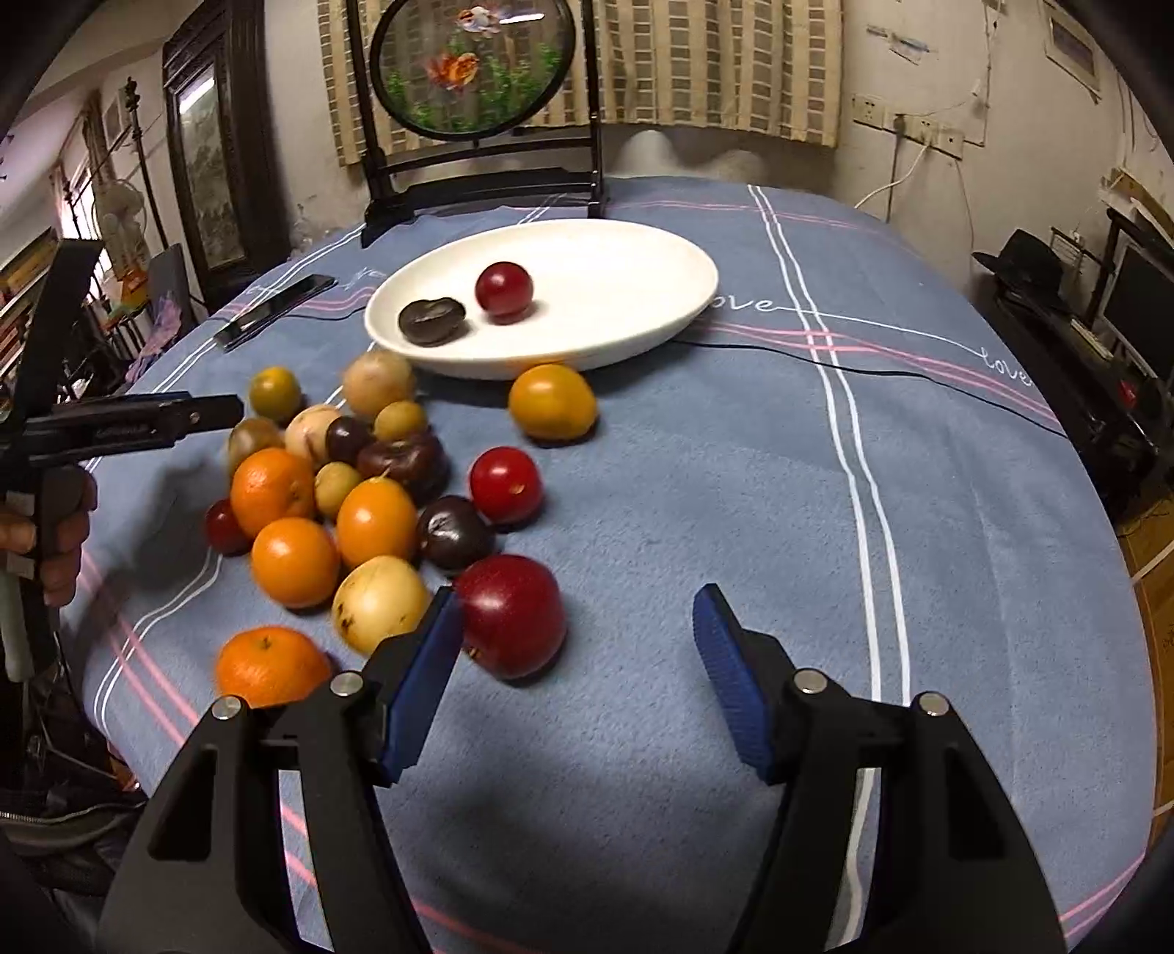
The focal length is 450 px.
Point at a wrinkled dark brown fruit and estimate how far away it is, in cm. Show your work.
Position in the image: (454, 538)
Edge pixels: (422, 556), (479, 515)
Apparent size = √((479 − 422)² + (556 − 515)²) = 70 px
Physical size ≈ 2.7 cm
Distance = focal length × physical size / apparent size = 450 × 2.7 / 70 = 17.4 cm
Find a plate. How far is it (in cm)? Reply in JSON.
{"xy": [617, 289], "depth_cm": 32.5}
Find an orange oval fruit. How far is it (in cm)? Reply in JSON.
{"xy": [295, 558], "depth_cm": 14.8}
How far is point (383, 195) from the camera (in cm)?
55.4
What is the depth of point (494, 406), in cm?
24.4
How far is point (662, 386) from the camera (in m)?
0.243
